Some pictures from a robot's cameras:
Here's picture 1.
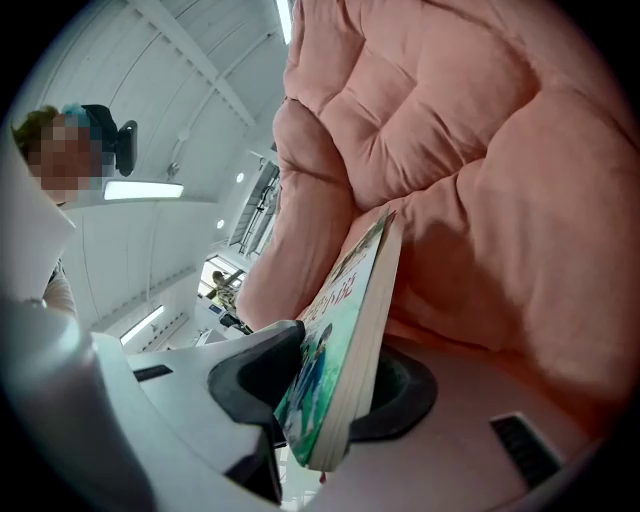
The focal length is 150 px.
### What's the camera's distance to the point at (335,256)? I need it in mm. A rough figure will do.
approximately 295 millimetres

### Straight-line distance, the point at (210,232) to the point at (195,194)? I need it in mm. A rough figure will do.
approximately 1051 millimetres

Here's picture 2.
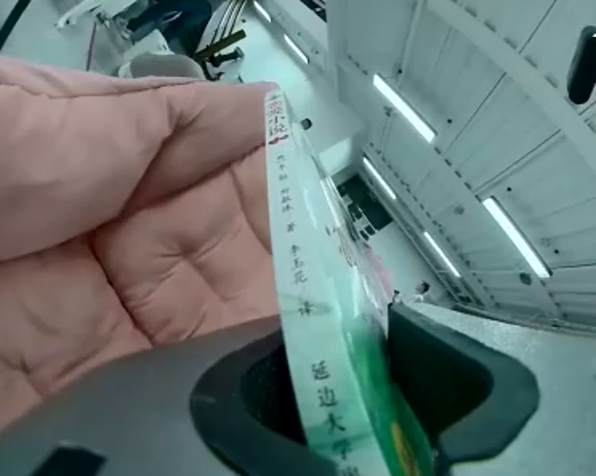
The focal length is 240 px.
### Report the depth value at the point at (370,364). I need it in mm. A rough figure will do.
approximately 81 millimetres

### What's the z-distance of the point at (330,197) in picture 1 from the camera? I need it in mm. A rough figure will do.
approximately 318 millimetres

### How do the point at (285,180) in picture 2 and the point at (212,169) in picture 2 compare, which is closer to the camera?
the point at (285,180) in picture 2

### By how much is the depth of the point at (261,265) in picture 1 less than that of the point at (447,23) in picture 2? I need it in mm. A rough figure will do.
1296 millimetres

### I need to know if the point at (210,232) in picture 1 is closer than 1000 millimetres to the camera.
no

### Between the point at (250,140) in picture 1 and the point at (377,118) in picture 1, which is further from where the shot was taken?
the point at (250,140) in picture 1

